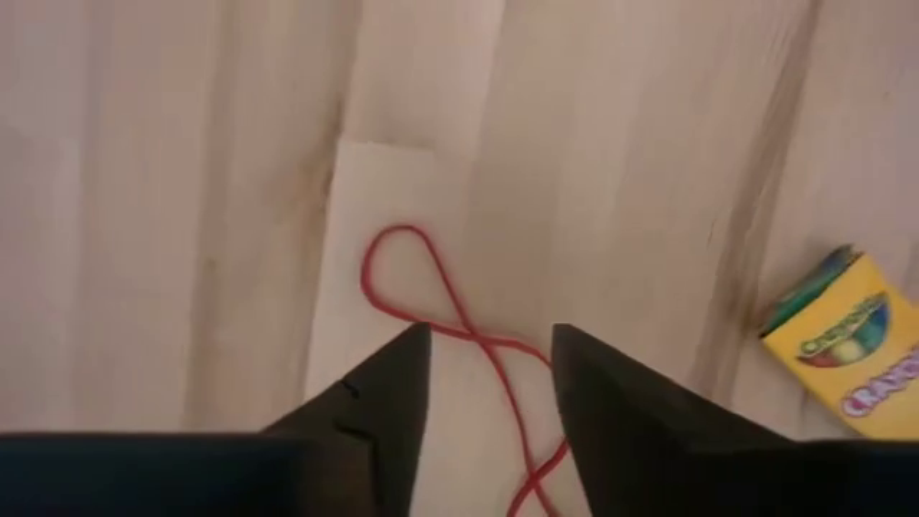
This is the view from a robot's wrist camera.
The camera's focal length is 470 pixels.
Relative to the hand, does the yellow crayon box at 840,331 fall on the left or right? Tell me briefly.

Looks like right.

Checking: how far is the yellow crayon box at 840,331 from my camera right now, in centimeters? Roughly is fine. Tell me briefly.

Close to 14 centimeters.

